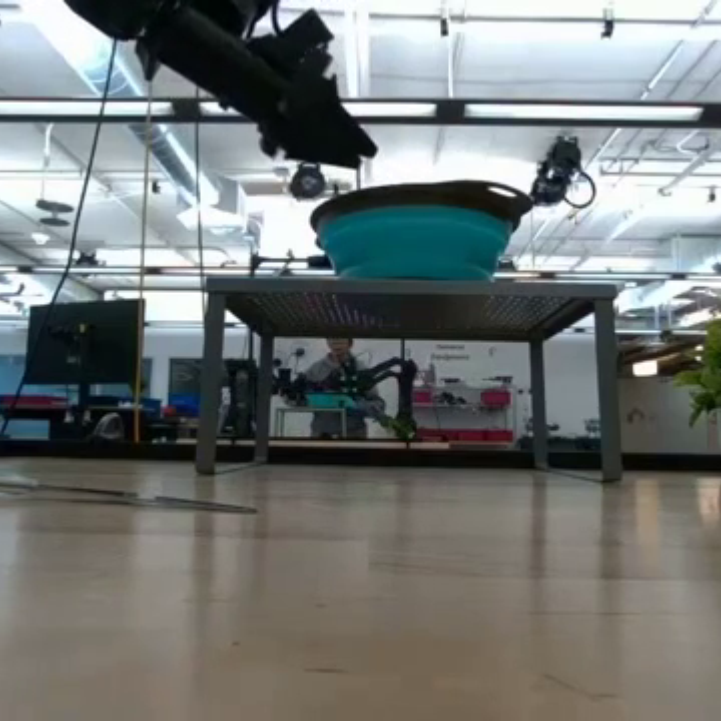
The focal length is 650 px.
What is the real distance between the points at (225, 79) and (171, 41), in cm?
5.3
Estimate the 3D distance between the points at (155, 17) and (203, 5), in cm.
5.1
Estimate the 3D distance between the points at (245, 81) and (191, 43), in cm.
5.3
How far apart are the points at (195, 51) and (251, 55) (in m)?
0.048
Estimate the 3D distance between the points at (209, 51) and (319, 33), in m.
0.102
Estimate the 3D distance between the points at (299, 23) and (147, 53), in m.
0.137
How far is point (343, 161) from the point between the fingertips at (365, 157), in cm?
3.2
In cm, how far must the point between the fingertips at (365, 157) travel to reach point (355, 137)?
4.4
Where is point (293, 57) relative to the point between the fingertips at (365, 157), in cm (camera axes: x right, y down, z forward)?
-6.5, -7.5, -4.9
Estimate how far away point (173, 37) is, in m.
0.561
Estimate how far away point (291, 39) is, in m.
0.588
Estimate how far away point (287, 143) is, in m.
0.658
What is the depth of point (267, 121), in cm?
59.1
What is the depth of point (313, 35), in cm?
59.3
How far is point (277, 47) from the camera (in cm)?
58.7
